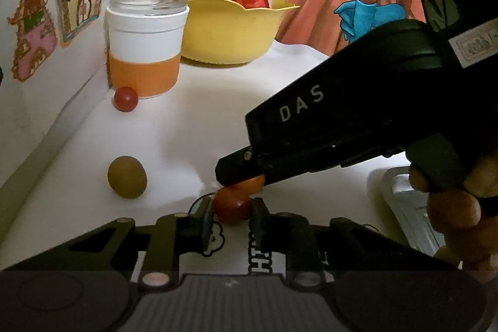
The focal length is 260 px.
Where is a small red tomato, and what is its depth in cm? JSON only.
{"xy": [125, 101], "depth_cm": 23.4}
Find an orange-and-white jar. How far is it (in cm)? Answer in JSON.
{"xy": [146, 21], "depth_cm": 20.7}
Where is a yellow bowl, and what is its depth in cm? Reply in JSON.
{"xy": [224, 32], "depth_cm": 29.2}
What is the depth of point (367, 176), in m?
0.230
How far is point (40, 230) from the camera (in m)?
0.129
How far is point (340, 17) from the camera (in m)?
0.656
